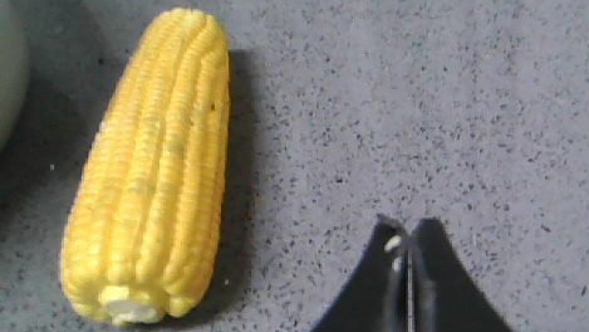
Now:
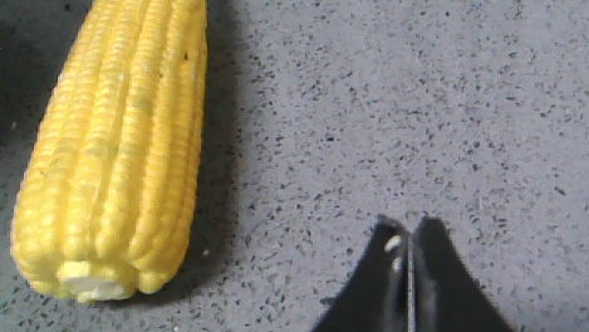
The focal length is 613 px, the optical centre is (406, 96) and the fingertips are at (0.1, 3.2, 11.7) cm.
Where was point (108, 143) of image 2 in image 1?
[147, 182]
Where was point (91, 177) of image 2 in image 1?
[132, 212]
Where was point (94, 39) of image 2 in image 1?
[134, 91]
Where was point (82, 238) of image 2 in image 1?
[124, 265]
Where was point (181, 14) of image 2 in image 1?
[208, 69]
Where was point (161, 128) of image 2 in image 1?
[192, 170]
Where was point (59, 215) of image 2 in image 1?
[105, 245]
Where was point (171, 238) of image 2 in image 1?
[199, 267]
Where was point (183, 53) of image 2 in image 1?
[211, 104]
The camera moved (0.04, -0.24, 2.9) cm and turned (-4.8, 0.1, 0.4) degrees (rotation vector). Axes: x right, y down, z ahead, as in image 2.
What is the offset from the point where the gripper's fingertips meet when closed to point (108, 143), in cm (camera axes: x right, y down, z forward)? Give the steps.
Match in image 1: (147, 182)
Lens distortion: small
Without the rotation = (147, 182) rotated by (4.8, -0.1, -0.4) degrees = (148, 132)
Parallax in x = 148 − 108 = 40 px
Pixels from centre = 148 − 406 = -258 px
Depth = (focal length × move right − pixels from centre × move ahead) ÷ parallax = (613 × 0.04 − (-258) × 2.9) ÷ 40 = (24.52 − (-748.2)) ÷ 40 = 772.72 ÷ 40 = 19.3 cm
Right of the camera = (x − centre x) × depth ÷ focal length = (108 − 406) × 19.3 ÷ 613 = -9.4 cm
Down from the camera = (y − centre y) × depth ÷ focal length = (143 − 96) × 19.3 ÷ 613 = 1.5 cm
Offset = (right, down, depth) − fingertips = (-9.4, 1.5, 19.3) − (0.1, 3.2, 11.7) = (-9.5, -1.7, 7.6) cm
Would closing now pinch that exact spot? no
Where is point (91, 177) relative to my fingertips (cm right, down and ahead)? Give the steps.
Match in image 1: (132, 212)
Lens distortion: small
Without the rotation = (132, 212) rotated by (4.8, -0.1, -0.4) degrees = (135, 161)
Parallax in x = 135 − 91 = 44 px
Pixels from centre = 135 − 406 = -271 px
Depth = (focal length × move right − pixels from centre × move ahead) ÷ parallax = (613 × 0.04 − (-271) × 2.9) ÷ 44 = (24.52 − (-785.9)) ÷ 44 = 810.42 ÷ 44 = 18.4 cm
Right of the camera = (x − centre x) × depth ÷ focal length = (91 − 406) × 18.4 ÷ 613 = -9.5 cm
Down from the camera = (y − centre y) × depth ÷ focal length = (177 − 96) × 18.4 ÷ 613 = 2.4 cm
Offset = (right, down, depth) − fingertips = (-9.5, 2.4, 18.4) − (0.1, 3.2, 11.7) = (-9.6, -0.8, 6.7) cm
Would closing now pinch that exact spot? no
